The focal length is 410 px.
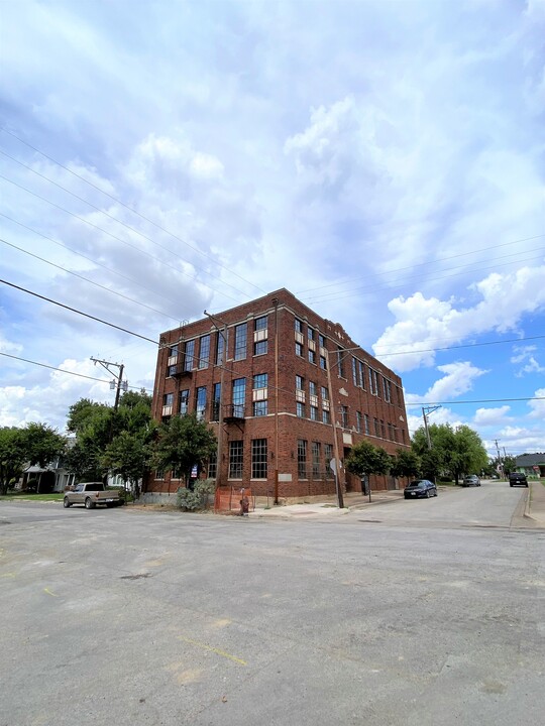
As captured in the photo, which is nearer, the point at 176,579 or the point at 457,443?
the point at 176,579

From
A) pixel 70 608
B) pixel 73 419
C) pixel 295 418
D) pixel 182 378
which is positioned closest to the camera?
pixel 70 608

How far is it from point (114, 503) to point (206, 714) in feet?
94.5

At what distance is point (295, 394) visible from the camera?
29219 mm

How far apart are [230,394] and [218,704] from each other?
27.8 metres

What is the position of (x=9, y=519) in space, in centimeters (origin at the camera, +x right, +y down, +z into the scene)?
(-1253, 748, 1931)

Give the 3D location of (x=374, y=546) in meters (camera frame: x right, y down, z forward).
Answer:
(2.49, 4.46, 9.86)

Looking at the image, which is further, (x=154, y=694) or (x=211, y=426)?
(x=211, y=426)

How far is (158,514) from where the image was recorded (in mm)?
22516

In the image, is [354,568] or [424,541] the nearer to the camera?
[354,568]

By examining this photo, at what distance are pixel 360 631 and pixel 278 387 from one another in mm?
23518

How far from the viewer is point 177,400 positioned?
35.0 meters

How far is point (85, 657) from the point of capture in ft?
13.5

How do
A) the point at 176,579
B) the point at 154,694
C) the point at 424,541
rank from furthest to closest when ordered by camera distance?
the point at 424,541
the point at 176,579
the point at 154,694

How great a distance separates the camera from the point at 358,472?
31.4 meters

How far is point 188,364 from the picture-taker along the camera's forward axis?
35781 mm

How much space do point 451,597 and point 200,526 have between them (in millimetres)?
11746

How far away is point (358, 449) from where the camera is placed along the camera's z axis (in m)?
31.4

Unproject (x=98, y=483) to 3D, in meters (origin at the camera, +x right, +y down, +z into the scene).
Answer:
(-12.35, 8.55, 28.73)

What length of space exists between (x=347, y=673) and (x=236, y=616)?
196 cm

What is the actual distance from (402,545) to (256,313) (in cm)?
2328

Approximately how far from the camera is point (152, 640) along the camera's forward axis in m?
4.47

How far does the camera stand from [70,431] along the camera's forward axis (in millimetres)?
60156
